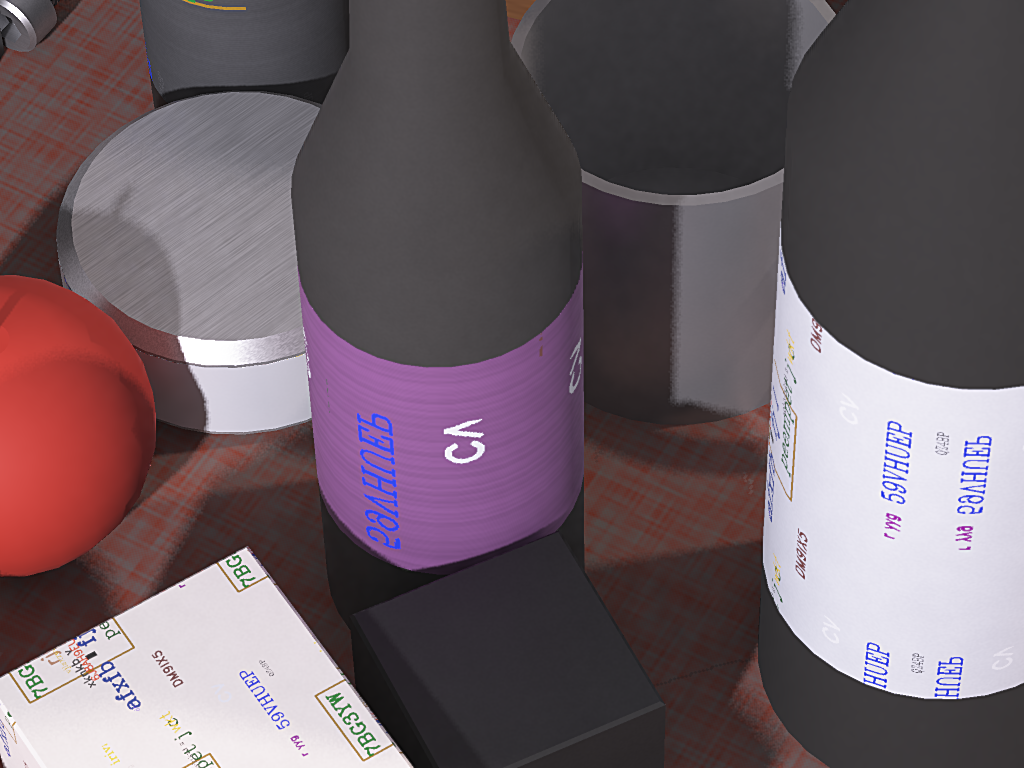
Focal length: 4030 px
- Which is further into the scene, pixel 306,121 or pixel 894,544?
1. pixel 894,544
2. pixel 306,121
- 2. pixel 306,121
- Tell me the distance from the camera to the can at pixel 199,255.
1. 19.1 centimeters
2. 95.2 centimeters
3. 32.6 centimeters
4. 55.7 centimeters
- 2. 95.2 centimeters
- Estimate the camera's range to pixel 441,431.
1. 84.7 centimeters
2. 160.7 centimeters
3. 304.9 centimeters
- 1. 84.7 centimeters
